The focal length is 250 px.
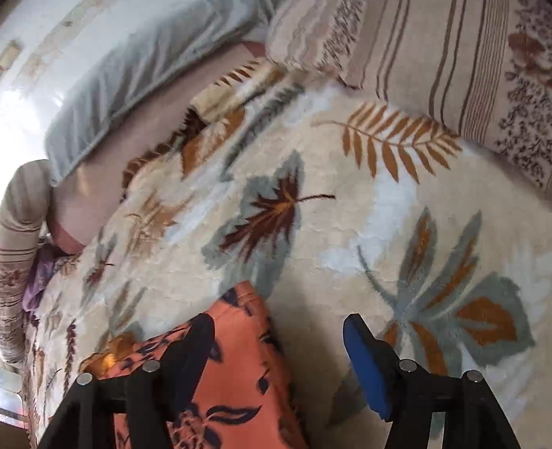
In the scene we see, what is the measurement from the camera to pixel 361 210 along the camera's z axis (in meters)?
0.196

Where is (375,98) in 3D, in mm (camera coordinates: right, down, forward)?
(126, -166, 269)

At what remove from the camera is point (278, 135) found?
0.307 metres

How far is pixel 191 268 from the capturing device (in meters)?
0.259

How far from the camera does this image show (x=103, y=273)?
36.2 cm

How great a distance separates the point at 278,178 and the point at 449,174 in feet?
0.572

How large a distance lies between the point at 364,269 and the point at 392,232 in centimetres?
3.7

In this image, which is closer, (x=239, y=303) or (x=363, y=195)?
(x=239, y=303)

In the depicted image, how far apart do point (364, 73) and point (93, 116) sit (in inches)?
18.40

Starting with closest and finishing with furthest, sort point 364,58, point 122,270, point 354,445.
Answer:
point 354,445 → point 364,58 → point 122,270

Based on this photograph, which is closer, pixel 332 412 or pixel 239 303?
pixel 332 412

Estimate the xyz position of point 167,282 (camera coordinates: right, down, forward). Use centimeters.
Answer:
(-12.9, 6.6, 26.6)

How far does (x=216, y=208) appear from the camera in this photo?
0.287 m

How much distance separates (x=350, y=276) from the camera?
0.169 m

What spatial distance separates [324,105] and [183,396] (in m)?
0.337

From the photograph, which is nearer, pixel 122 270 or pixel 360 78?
pixel 360 78

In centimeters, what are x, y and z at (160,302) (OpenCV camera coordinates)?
(-13.6, 8.8, 25.4)

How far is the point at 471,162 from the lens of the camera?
6.41 inches

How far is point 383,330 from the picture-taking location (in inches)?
5.32

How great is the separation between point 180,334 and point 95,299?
27.7 cm

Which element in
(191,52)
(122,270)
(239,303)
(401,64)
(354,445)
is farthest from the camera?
(191,52)

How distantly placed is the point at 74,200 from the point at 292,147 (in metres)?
0.543

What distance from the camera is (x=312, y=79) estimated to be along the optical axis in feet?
1.264
